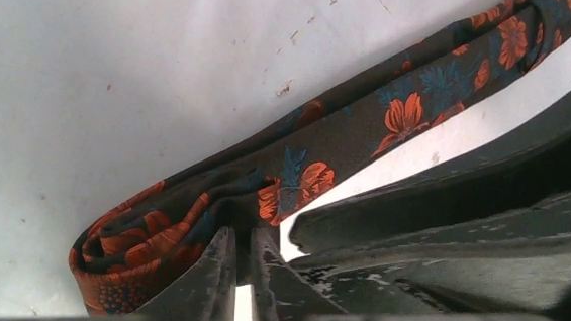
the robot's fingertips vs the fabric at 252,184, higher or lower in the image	Lower.
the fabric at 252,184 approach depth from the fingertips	0.5 in.
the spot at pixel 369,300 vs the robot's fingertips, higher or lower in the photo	Lower.
